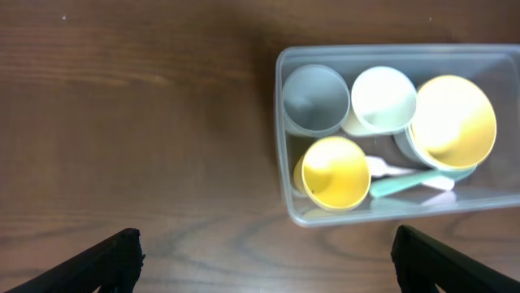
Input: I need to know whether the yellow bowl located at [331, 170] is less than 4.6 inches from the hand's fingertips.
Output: No
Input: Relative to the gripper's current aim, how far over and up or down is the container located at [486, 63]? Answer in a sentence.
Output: The lateral and vertical move bringing the gripper in line with the container located at [486, 63] is 11.4 inches right and 0.8 inches up.
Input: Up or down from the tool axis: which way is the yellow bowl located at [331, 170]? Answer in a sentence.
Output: In gripper coordinates, the vertical direction toward the yellow bowl located at [331, 170] is down.
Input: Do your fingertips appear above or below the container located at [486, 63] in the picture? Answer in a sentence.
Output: The fingertips appear below the container located at [486, 63] in the picture.
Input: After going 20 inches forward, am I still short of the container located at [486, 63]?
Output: No
